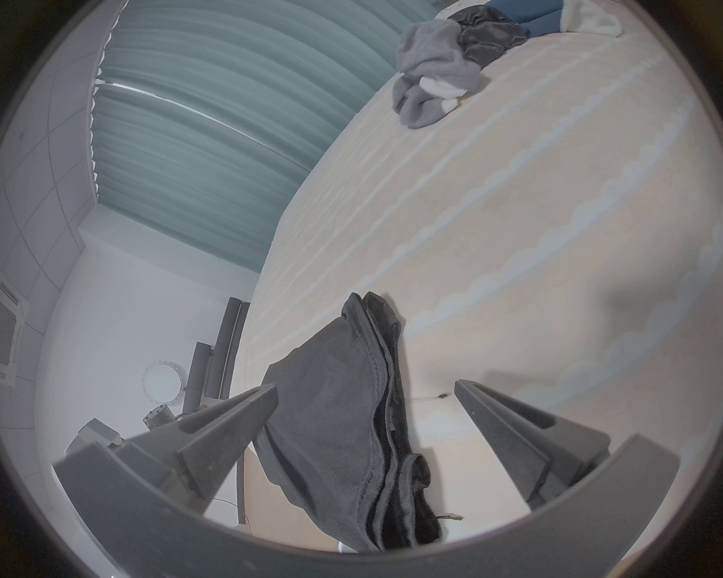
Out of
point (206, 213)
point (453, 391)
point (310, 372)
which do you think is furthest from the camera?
point (206, 213)

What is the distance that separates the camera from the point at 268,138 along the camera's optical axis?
3.776 feet

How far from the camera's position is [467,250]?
0.458 ft

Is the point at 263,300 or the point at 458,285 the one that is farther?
the point at 263,300

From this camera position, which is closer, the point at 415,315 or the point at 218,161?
the point at 415,315

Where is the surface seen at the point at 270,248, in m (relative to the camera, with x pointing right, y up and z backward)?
(-0.553, 0.252, -1.121)

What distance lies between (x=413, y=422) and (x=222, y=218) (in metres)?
2.323

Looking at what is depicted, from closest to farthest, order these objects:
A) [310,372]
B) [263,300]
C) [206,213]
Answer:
[310,372] < [263,300] < [206,213]

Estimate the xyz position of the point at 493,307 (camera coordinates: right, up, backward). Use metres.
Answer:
(0.086, -0.012, -0.112)

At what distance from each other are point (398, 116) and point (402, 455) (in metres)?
0.558

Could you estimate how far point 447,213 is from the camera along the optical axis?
166mm

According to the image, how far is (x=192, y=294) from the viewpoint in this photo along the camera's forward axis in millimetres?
2023

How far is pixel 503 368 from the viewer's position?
9.4 cm

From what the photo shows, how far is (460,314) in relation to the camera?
0.422ft

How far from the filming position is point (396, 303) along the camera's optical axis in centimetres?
17.9

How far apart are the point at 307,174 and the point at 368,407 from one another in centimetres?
172.7

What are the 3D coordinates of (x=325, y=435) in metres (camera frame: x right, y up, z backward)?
(-0.035, -0.144, -0.164)

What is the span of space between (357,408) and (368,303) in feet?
0.306

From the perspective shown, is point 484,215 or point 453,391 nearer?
point 453,391

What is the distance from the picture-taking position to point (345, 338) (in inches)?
7.62

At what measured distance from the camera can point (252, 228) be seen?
1.868m

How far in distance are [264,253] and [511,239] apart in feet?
8.106

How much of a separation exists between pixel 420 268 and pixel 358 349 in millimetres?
93
